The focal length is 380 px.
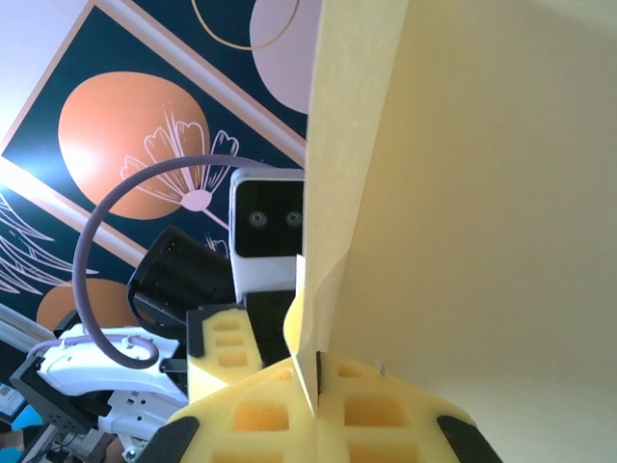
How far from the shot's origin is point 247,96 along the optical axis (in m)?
0.646

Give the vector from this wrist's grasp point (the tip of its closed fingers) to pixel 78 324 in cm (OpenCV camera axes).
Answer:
(-25.7, 6.4, 32.6)

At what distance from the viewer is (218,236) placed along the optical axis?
694mm

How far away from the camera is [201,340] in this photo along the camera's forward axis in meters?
0.147

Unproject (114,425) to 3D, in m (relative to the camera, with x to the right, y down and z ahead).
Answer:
(-0.222, 0.218, 0.432)

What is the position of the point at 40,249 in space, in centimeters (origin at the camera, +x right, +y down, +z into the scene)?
(-47.7, 2.4, 67.0)

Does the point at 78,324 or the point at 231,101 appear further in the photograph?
the point at 231,101

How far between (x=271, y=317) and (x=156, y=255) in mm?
105

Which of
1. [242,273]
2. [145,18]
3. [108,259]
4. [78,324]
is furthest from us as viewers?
[108,259]

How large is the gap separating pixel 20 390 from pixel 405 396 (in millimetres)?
475

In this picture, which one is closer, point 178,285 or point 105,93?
point 178,285

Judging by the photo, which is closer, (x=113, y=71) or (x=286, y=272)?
(x=286, y=272)

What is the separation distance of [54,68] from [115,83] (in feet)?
0.284

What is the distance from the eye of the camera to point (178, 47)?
59.9cm

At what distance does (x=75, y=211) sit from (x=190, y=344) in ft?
2.080

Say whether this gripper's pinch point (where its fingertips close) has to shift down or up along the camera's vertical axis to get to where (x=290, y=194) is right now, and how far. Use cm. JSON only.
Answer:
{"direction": "up", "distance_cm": 5.5}

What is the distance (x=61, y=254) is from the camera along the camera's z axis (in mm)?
679

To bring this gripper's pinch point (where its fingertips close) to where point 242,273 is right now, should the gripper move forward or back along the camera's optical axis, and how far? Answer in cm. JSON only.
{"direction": "forward", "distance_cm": 10.2}

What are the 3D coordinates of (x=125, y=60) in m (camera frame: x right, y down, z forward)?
(-0.286, -0.274, 0.591)

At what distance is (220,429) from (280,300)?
0.137 meters

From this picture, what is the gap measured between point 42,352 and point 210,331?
1.167 ft

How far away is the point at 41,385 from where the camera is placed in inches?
15.49

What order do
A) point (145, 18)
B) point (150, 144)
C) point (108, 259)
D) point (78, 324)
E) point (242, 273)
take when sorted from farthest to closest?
1. point (108, 259)
2. point (150, 144)
3. point (145, 18)
4. point (78, 324)
5. point (242, 273)

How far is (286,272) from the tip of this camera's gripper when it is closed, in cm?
10.8

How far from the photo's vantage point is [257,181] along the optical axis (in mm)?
186

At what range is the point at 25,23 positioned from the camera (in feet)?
1.820

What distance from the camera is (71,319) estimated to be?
1.399 feet
